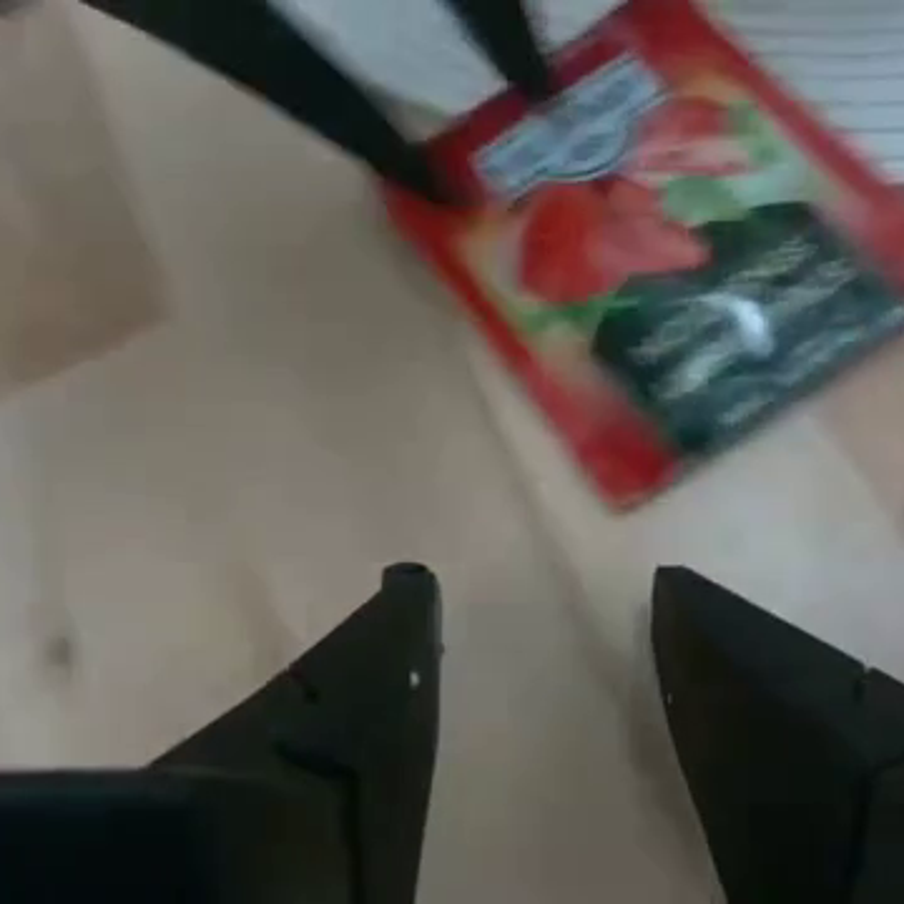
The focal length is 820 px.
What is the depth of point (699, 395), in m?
0.124
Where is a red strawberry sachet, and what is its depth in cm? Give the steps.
Position in the image: (681, 259)
Edges: (502, 359), (814, 122)
Span in the image = √((814 − 502)² + (359 − 122)²) = 392 px
Real span ≈ 6.8 cm
Distance = focal length × real span ÷ span in the image = 820 × 6.8 ÷ 392 = 14.2 cm
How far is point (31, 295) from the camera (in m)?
0.152
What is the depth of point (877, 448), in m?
0.119
